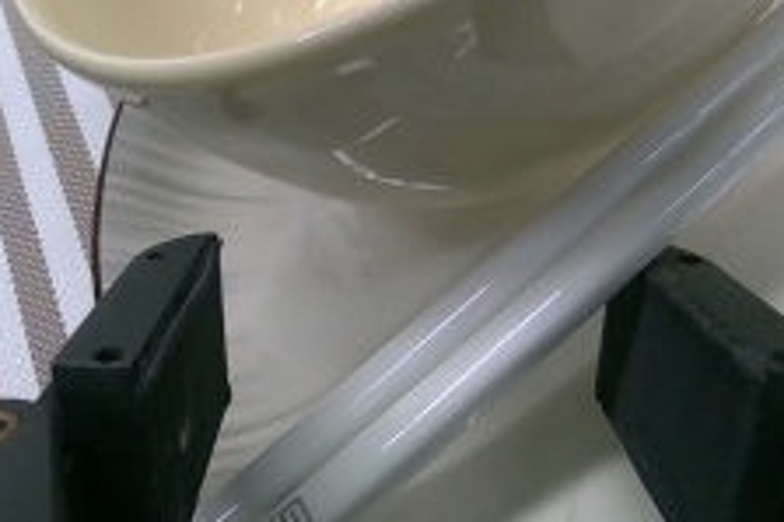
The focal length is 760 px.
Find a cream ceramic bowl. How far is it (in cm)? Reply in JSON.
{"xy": [446, 85], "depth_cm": 7.5}
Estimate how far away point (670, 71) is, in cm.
7.7
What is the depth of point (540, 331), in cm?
7.9
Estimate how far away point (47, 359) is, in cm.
17.9
